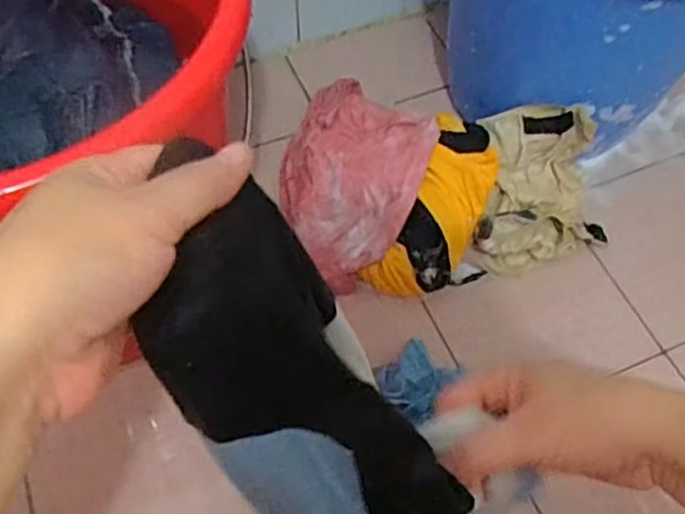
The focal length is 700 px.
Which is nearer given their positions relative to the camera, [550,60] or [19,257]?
[19,257]

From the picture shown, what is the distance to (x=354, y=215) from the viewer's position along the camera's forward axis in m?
0.67

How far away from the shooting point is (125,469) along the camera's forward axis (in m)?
0.61

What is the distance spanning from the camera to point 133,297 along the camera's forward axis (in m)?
0.22

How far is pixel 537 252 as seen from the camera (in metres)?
0.70

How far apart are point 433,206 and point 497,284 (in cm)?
13.6

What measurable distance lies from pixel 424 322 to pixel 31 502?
0.39 meters

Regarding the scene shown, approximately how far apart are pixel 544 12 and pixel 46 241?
537 mm

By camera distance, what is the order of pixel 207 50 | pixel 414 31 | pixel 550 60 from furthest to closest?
pixel 414 31
pixel 550 60
pixel 207 50

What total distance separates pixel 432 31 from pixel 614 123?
28.1 centimetres

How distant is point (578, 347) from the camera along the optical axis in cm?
69.8

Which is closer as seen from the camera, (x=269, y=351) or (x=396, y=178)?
(x=269, y=351)

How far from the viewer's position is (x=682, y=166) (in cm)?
81.3

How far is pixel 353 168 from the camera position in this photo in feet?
2.22

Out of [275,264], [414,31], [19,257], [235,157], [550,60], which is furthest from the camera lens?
[414,31]

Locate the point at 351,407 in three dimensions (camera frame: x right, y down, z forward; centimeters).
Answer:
(0.4, 6.7, 31.0)

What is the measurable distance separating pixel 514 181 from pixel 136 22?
1.244 feet

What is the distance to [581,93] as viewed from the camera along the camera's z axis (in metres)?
0.68

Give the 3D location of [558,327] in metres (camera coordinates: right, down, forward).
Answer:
(0.220, 0.071, 0.709)

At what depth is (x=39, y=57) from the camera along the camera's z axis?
0.56m

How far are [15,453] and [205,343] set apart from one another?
99 millimetres

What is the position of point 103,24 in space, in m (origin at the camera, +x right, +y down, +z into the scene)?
(-0.196, -0.191, 0.572)
